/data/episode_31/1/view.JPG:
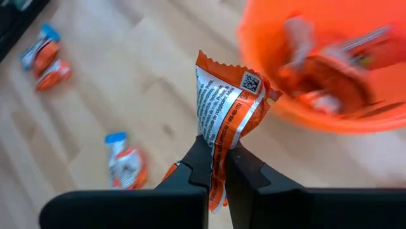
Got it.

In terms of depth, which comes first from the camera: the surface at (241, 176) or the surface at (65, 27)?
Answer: surface at (241, 176)
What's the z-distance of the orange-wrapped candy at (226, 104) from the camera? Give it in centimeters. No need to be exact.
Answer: 9
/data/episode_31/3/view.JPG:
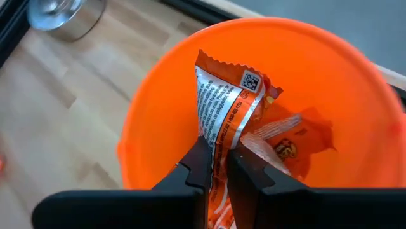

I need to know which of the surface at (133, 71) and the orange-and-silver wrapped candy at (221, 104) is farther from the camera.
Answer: surface at (133, 71)
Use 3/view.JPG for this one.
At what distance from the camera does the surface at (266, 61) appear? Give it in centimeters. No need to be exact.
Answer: 14
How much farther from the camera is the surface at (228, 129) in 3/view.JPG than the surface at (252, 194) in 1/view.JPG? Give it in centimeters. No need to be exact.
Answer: 3
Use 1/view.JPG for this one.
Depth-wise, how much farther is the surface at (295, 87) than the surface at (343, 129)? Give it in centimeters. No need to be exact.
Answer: 6
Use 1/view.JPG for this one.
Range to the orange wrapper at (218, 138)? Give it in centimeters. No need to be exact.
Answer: 9
